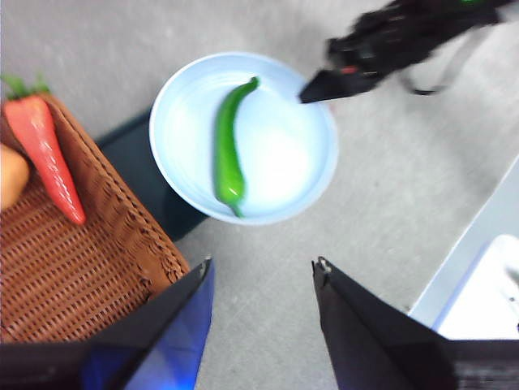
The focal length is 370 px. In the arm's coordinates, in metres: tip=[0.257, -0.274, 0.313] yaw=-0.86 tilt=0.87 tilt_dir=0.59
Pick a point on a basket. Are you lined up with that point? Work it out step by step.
Basket: at (73, 278)
Spot straight below the gripper: (228, 362)
Gap right in the picture ≈ -0.161 m
Gap up in the picture ≈ 0.077 m
Picture right, in the arm's axes = (cos(yaw), sin(yaw)) = (cos(-0.86), sin(-0.86)) = (0.652, -0.758)
Picture up, in the arm's axes = (-sin(yaw), cos(yaw)) = (0.758, 0.652)
Move = gap right * picture right + gap up * picture up = -0.161 * (0.652, -0.758) + 0.077 * (0.758, 0.652) = (-0.047, 0.172) m
Goal = tip + move = (0.257, -0.274) + (-0.047, 0.172) = (0.210, -0.102) m
Length of the move = sqrt((-0.047)^2 + 0.172^2) = 0.178 m
Lined up (within 0.02 m)? 0.178 >= 0.02, so no
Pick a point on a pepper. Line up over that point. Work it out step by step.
Pepper: at (229, 180)
Spot straight below the gripper: (228, 362)
Gap right in the picture ≈ -0.009 m
Gap up in the picture ≈ 0.166 m
Picture right, in the arm's axes = (cos(yaw), sin(yaw)) = (cos(-0.86), sin(-0.86)) = (0.652, -0.758)
Picture up, in the arm's axes = (-sin(yaw), cos(yaw)) = (0.758, 0.652)
Move = gap right * picture right + gap up * picture up = -0.009 * (0.652, -0.758) + 0.166 * (0.758, 0.652) = (0.120, 0.115) m
Goal = tip + move = (0.257, -0.274) + (0.120, 0.115) = (0.377, -0.159) m
Length of the move = sqrt(0.120^2 + 0.115^2) = 0.166 m
Lined up to begin with (within 0.02 m)? 0.166 >= 0.02, so no
